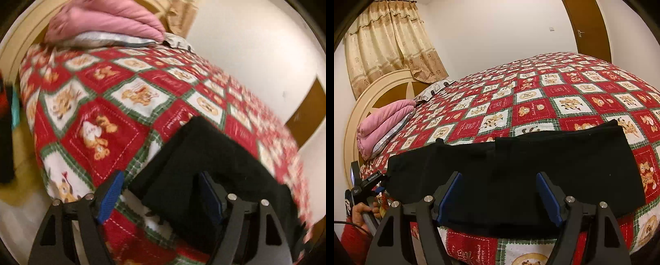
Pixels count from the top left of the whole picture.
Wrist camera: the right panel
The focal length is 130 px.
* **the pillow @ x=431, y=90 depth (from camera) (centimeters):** 111
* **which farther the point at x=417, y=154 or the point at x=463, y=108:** point at x=463, y=108
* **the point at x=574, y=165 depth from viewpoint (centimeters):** 14
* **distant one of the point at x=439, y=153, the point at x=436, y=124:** point at x=436, y=124
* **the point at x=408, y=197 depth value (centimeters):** 19
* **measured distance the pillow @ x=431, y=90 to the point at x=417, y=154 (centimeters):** 113
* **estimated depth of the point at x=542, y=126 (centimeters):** 22
